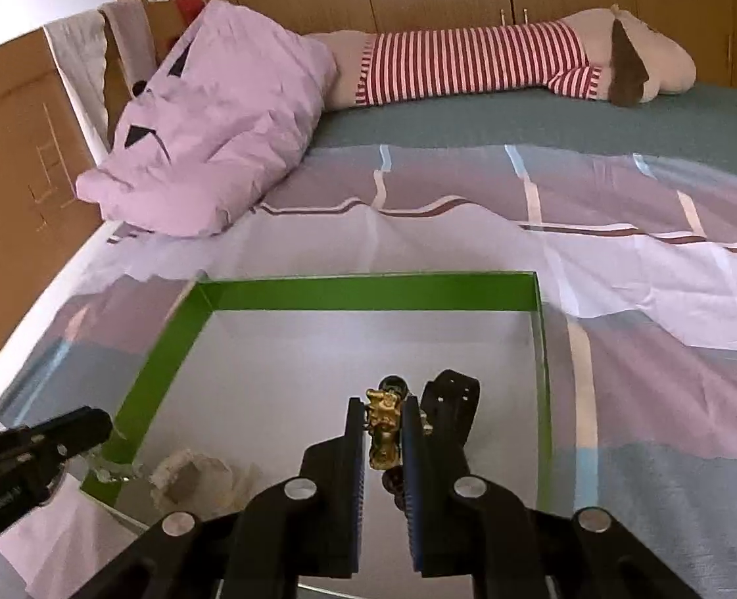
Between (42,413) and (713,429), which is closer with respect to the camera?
(713,429)

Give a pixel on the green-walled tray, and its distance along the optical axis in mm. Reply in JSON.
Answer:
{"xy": [365, 292], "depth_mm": 292}

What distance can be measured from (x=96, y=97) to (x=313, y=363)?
0.726m

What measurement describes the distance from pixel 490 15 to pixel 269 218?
86.0cm

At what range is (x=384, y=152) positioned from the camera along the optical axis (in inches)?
23.57

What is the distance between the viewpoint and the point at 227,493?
9.20 inches

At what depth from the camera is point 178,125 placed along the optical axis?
55.0cm

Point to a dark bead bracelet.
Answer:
(385, 439)

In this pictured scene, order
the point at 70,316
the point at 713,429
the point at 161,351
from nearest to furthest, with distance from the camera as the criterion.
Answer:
1. the point at 713,429
2. the point at 161,351
3. the point at 70,316

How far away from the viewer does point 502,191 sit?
456mm

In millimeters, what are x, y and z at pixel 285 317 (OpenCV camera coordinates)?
(-68, 15, 330)

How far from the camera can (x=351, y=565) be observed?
62mm

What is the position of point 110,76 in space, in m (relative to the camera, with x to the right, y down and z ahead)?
(-0.543, -0.467, 0.625)

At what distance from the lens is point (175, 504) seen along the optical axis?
0.226 m

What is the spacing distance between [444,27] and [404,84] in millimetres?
308

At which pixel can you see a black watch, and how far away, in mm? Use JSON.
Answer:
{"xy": [452, 400], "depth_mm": 201}

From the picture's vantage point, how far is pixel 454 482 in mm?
75

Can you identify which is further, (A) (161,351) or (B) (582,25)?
(B) (582,25)

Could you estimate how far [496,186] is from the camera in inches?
18.35

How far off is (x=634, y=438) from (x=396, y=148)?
1.705 feet
